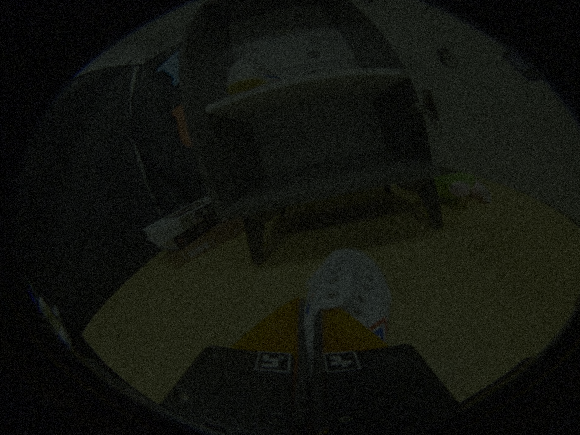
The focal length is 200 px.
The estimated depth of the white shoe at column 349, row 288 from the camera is 14.0cm.
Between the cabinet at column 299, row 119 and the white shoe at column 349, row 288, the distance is 50.7cm.
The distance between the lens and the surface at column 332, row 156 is 52.3cm.
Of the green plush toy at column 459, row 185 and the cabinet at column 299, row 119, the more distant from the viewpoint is the cabinet.
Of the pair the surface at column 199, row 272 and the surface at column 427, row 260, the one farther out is the surface at column 199, row 272.
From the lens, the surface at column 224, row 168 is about 32.3cm away.
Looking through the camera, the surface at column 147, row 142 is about 72.4cm away.
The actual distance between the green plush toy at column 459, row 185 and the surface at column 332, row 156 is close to 35.0cm.
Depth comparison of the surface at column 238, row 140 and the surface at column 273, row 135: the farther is the surface at column 273, row 135.
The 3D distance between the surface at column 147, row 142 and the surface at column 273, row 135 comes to 73.2cm.
